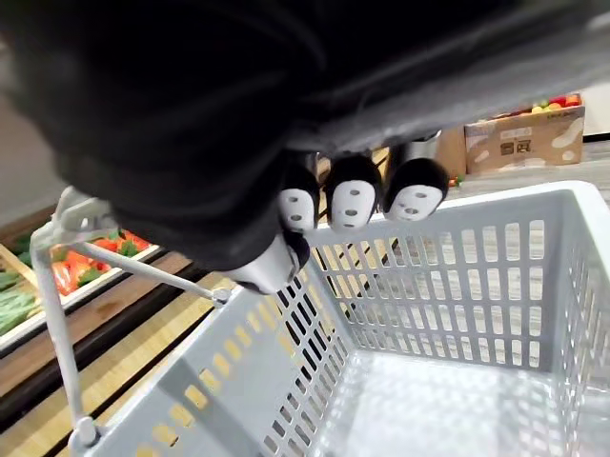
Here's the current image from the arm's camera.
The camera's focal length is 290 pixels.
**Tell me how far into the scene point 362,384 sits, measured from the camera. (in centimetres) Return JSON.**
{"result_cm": 33.9}

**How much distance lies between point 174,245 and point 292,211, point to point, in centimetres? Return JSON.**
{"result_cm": 3.5}

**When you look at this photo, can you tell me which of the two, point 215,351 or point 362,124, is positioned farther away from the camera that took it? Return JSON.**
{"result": "point 215,351"}

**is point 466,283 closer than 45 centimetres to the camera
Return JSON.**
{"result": true}

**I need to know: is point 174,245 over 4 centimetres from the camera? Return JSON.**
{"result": true}

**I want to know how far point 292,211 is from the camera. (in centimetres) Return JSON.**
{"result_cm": 8.9}

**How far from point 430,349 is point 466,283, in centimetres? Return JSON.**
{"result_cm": 12.1}

